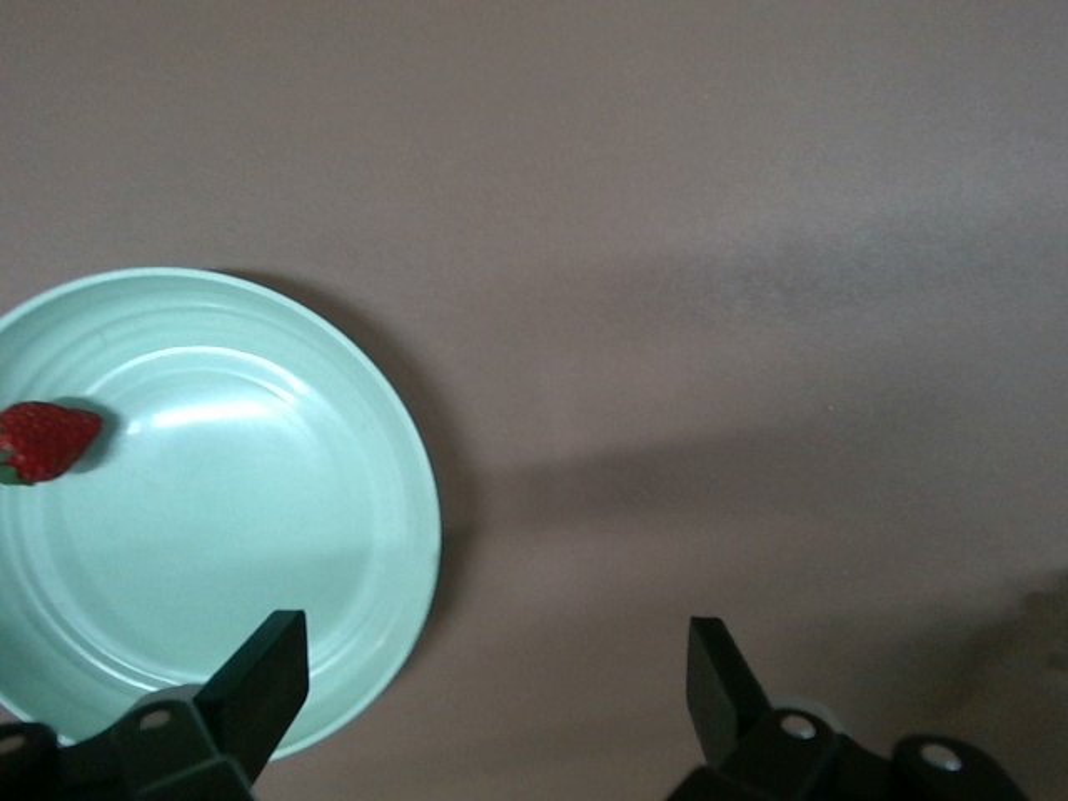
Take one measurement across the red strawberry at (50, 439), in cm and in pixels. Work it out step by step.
True size ≈ 2.9 cm
Edge pixels: (50, 403), (50, 479)
Apparent size = 479 − 403 = 76 px
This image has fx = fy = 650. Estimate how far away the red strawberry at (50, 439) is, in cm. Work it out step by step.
Depth = focal length × true size / apparent size = 650 × 2.9 / 76 = 24.8 cm
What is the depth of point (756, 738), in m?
0.102
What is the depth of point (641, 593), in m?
0.281
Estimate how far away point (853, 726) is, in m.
0.293
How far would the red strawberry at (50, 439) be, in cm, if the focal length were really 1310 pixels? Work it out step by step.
Depth = focal length × true size / apparent size = 1310 × 2.9 / 76 = 50.0 cm
